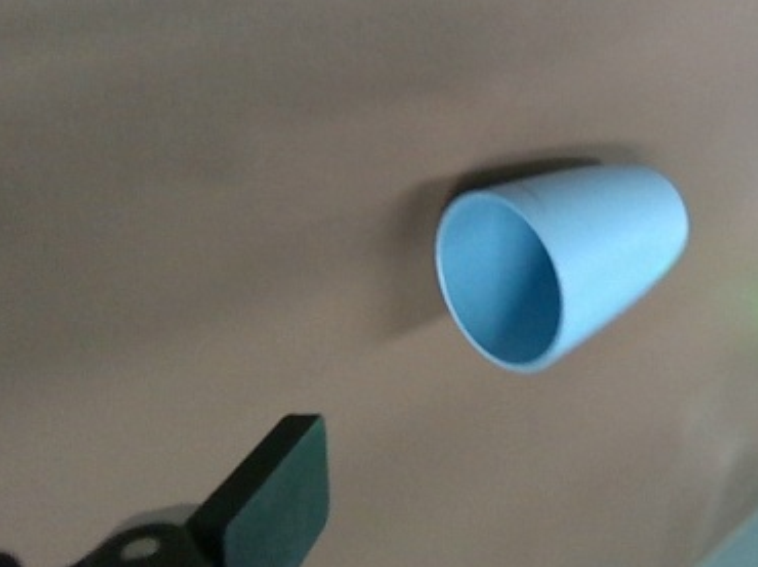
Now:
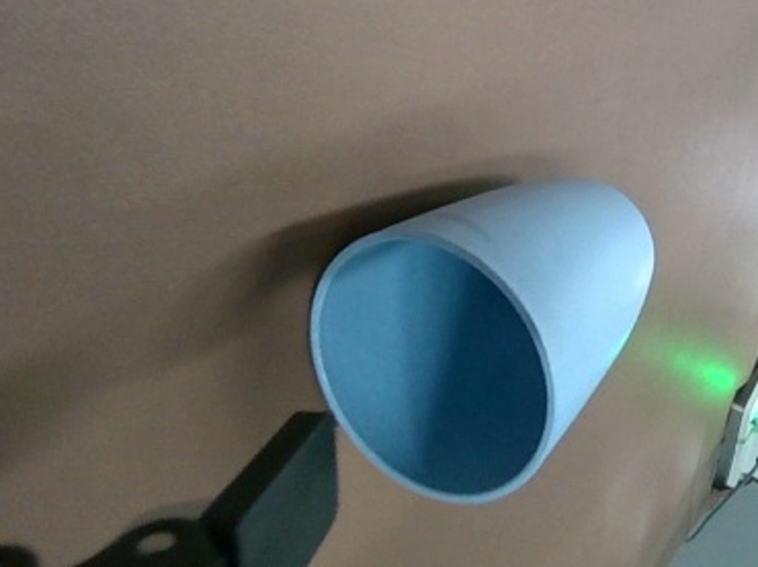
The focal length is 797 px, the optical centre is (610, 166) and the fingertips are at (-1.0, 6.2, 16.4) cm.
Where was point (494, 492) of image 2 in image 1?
[534, 370]
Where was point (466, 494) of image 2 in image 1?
[517, 368]
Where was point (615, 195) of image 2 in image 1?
[666, 184]
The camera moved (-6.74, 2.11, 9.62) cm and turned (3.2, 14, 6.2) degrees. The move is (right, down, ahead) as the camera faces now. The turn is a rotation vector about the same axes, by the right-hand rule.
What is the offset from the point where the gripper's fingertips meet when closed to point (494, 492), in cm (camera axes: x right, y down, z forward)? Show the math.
Same point in image 1: (534, 370)
Lens distortion: small
Corrected for the turn = (534, 370) rotated by (-3.2, -14, -6.2) degrees = (353, 449)
Shift in x = 353 - 494 = -141 px
Pixels from centre = 353 - 610 = -257 px
Depth = (focal length * move right - pixels from centre * move ahead) / shift = (797 * (-6.74) - (-257) * 9.62) / (-141) = (-5371.78 - (-2472.34)) / (-141) = -2899.44 / (-141) = 20.6 cm
Right of the camera = (x - centre x) * depth / focal length = (494 - 610) * 20.6 / 797 = -3.0 cm
Down from the camera = (y - centre y) * depth / focal length = (492 - 166) * 20.6 / 797 = 8.4 cm
From the fingertips = (right, down, depth) - fingertips = (-3.0, 8.4, 20.6) - (-1.0, 6.2, 16.4) = (-2.0, 2.2, 4.2) cm
Between the fingers? no
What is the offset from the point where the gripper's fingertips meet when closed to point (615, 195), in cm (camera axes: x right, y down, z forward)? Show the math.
Same point in image 1: (666, 184)
Lens distortion: small
Corrected for the turn = (666, 184) rotated by (-3.2, -14, -6.2) degrees = (474, 234)
Shift in x = 474 - 615 = -141 px
Pixels from centre = 474 - 610 = -136 px
Depth = (focal length * move right - pixels from centre * move ahead) / shift = (797 * (-6.74) - (-136) * 9.62) / (-141) = (-5371.78 - (-1308.32)) / (-141) = -4063.46 / (-141) = 28.8 cm
Right of the camera = (x - centre x) * depth / focal length = (615 - 610) * 28.8 / 797 = 0.2 cm
Down from the camera = (y - centre y) * depth / focal length = (195 - 166) * 28.8 / 797 = 1.0 cm
From the fingertips = (right, down, depth) - fingertips = (0.2, 1.0, 28.8) - (-1.0, 6.2, 16.4) = (1.2, -5.2, 12.4) cm
Between the fingers? no
